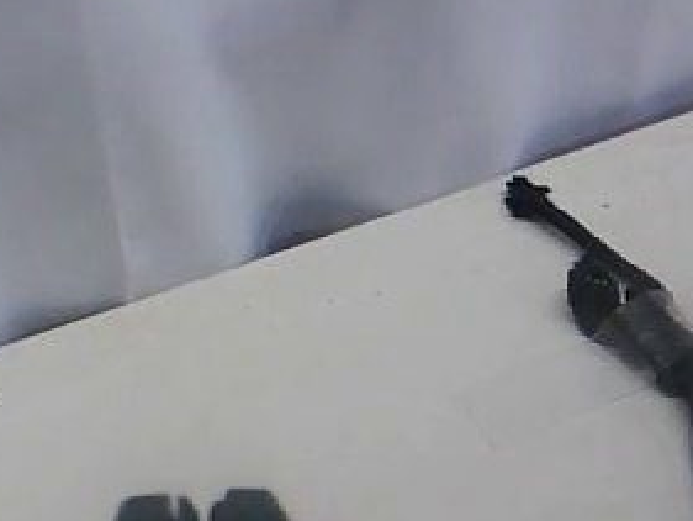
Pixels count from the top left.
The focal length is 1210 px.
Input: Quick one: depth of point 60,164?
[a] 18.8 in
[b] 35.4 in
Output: a
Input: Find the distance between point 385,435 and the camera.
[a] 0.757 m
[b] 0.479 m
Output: b
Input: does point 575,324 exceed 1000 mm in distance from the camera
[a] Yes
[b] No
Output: b
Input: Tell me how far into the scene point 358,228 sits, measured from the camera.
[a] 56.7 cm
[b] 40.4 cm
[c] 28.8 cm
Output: a
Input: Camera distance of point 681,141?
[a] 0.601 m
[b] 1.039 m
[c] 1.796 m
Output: a
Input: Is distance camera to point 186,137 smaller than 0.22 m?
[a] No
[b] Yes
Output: a
